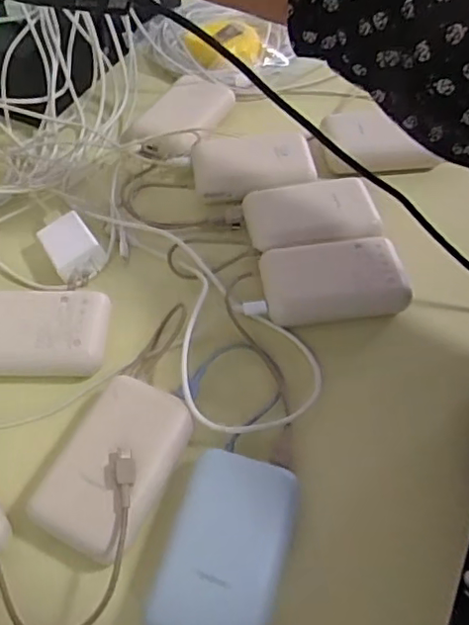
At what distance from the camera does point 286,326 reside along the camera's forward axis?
42.2 cm

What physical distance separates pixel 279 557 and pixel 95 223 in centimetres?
29.3

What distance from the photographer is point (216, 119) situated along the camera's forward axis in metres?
0.528

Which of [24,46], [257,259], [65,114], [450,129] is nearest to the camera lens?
[450,129]

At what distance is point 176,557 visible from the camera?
0.311m

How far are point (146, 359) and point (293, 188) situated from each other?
185mm

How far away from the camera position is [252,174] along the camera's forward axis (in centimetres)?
48.5

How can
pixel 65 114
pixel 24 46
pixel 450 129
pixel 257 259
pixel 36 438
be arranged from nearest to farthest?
pixel 450 129 < pixel 36 438 < pixel 257 259 < pixel 24 46 < pixel 65 114

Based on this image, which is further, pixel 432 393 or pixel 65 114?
pixel 65 114

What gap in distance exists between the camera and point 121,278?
0.454m

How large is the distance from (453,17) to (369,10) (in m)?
0.048

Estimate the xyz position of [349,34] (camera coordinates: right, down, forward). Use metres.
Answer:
(0.065, -0.156, 0.326)

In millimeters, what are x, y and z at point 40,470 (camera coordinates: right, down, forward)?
(-121, 98, 363)

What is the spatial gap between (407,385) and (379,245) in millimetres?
106

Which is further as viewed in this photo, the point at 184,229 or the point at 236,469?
the point at 184,229

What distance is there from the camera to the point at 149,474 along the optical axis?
335mm

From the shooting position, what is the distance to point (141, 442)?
348 mm

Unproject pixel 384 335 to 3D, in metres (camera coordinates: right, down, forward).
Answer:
(0.107, 0.016, 0.421)

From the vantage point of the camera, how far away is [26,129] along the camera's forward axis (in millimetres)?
563

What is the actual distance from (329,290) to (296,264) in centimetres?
3.3

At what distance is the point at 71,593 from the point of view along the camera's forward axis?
1.062 ft

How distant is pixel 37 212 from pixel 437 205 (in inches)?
13.65

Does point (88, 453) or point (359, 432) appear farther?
point (359, 432)
